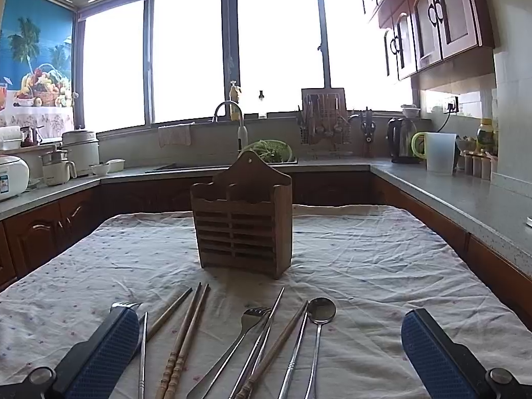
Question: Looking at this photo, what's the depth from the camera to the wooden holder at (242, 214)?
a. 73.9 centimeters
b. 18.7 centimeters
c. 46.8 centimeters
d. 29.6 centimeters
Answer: c

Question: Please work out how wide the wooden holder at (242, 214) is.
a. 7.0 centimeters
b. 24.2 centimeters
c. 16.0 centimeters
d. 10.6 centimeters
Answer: c

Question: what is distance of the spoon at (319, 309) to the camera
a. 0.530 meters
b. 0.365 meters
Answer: b

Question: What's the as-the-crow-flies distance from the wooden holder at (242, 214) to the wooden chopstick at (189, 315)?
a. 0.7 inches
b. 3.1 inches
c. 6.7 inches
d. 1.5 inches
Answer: c

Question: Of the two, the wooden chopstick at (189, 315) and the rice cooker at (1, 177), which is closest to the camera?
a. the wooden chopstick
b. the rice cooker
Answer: a

